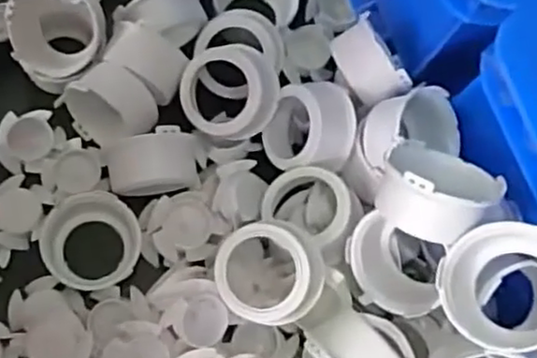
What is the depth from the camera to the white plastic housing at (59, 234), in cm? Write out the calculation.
Opposite edges: (38, 240), (141, 240)
Actual size across the view ~ 5.9 cm
Size in pixels = 141 - 38 = 103 px
Focal length ~ 650 px
Distance from the camera = focal length * actual size / size in pixels = 650 * 5.9 / 103 = 37.2 cm
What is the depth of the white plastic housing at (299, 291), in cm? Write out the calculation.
Opposite edges: (213, 272), (324, 272)
Actual size across the view ~ 5.6 cm
Size in pixels = 324 - 213 = 111 px
Distance from the camera = focal length * actual size / size in pixels = 650 * 5.6 / 111 = 32.8 cm
